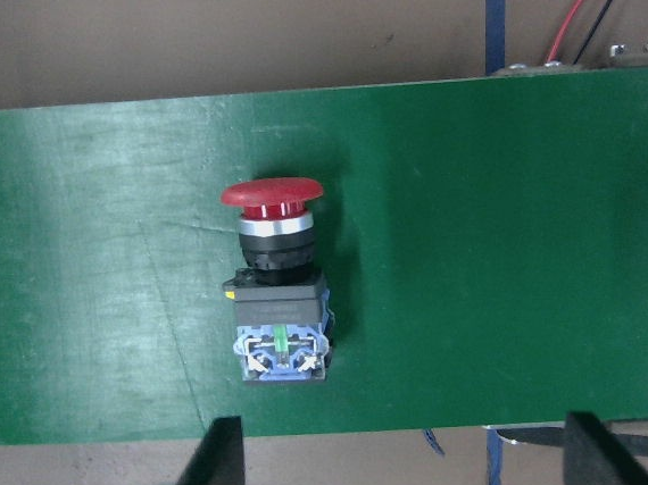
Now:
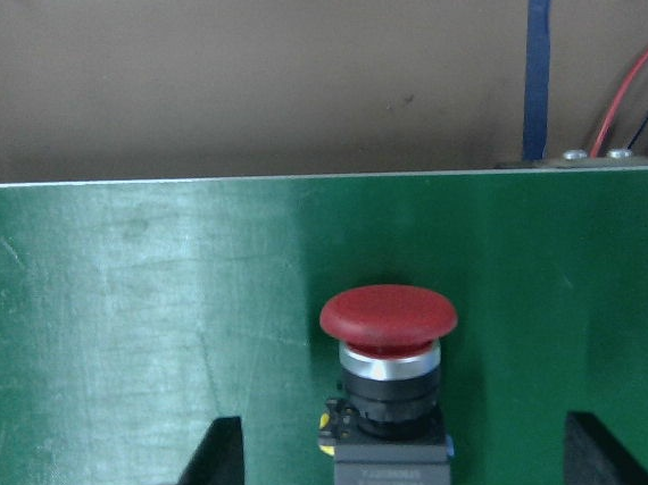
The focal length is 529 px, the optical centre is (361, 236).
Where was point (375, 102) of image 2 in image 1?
[361, 41]
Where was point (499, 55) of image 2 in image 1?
out of view
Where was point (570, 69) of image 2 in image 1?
[522, 8]
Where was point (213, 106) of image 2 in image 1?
[226, 49]
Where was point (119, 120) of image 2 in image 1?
[148, 64]
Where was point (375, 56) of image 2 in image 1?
[360, 2]
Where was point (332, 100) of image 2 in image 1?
[325, 41]
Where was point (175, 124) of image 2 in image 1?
[195, 65]
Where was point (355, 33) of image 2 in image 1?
out of view
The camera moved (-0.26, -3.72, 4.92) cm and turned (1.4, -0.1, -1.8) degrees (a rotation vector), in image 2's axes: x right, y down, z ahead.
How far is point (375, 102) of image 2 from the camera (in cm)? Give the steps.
Match in image 1: (361, 41)
Lens distortion: small
Corrected for the turn = (361, 41) rotated by (-1.4, 0.1, 1.8) degrees = (368, 56)
Parallax in y = 56 - 102 = -46 px
Pixels from centre = 56 - 236 = -180 px
Depth = (focal length * move down - pixels from centre * move ahead) / parallax = (529 * (-3.72) - (-180) * 4.92) / (-46) = (-1967.88 - (-885.6)) / (-46) = -1082.28 / (-46) = 23.5 cm
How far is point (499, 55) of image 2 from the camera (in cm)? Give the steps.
Match in image 1: out of view, so can't triangulate
Estimated depth ~ 22.9 cm
